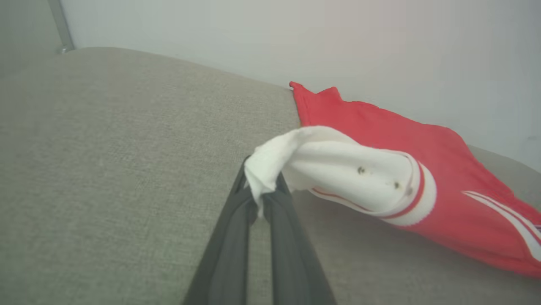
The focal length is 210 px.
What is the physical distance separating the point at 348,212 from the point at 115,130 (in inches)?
9.45

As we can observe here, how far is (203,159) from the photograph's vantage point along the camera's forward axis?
0.20 metres

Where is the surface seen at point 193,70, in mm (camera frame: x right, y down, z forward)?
(-126, -126, 344)

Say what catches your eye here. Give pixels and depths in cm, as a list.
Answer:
- metal pole [59,25]: 46.9 cm

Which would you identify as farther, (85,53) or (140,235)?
(85,53)

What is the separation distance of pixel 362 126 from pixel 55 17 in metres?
0.72

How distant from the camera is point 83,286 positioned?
11.7 centimetres

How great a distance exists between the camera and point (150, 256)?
13.6 centimetres

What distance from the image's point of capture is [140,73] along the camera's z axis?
293 mm

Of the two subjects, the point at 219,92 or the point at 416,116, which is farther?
the point at 416,116

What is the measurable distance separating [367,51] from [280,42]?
207 mm

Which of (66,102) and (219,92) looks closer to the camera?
(66,102)

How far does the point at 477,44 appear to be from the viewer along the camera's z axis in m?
0.46

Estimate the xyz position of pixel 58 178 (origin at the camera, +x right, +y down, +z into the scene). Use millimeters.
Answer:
(-166, 25, 155)

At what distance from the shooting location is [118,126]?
207mm

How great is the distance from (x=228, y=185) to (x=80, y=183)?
0.376 ft

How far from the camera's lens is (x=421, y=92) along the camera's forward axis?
1.784ft

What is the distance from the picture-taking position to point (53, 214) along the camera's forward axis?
0.14 metres
